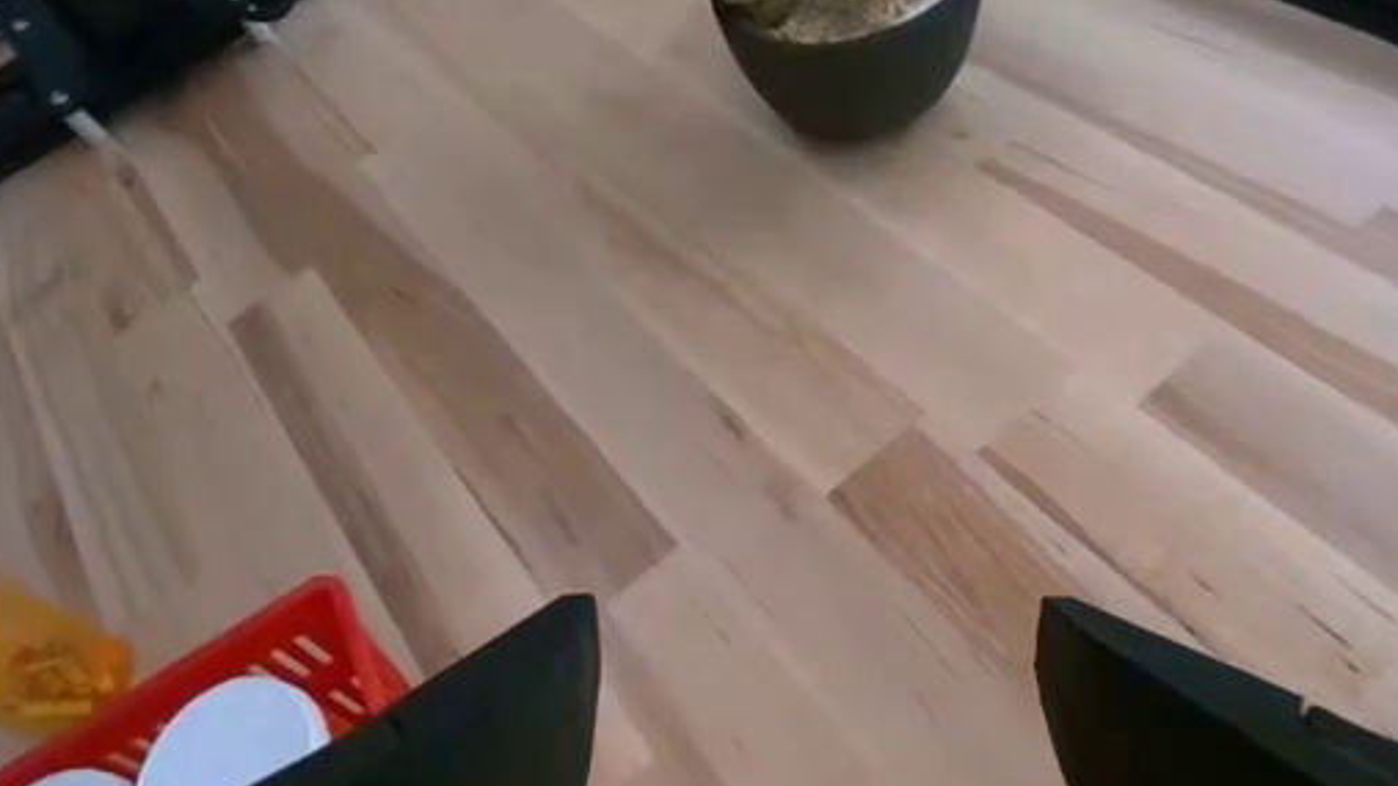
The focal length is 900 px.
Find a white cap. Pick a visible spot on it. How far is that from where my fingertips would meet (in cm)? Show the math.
Where the fingertips would meet: at (834, 626), depth ≈ 10.9 cm
White cap: at (249, 726), depth ≈ 20.6 cm
Ahead = object depth - fingertip depth = 20.6 - 10.9 = 9.7 cm
Right of the fingertips ≈ -12.6 cm
Down from the fingertips ≈ 4.0 cm
Total distance = √(ahead² + right² + down²) = √(9.7² + (-12.6)² + 4.0²) = 16.4 cm
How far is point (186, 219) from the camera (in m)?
0.433
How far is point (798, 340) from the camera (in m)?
0.316
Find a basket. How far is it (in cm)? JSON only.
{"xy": [304, 643], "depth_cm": 24.1}
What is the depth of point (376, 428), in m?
0.338
